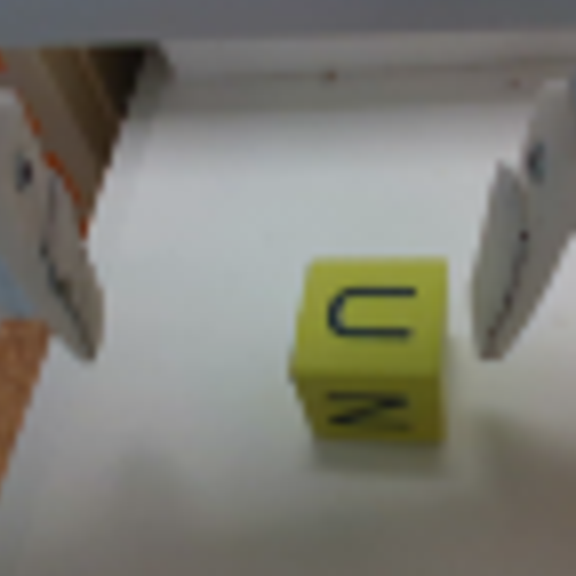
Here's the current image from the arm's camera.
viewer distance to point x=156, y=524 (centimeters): 21
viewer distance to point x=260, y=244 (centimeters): 26
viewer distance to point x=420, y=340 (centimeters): 18
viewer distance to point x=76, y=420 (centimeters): 24
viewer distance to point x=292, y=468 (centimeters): 22
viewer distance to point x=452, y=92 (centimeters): 28
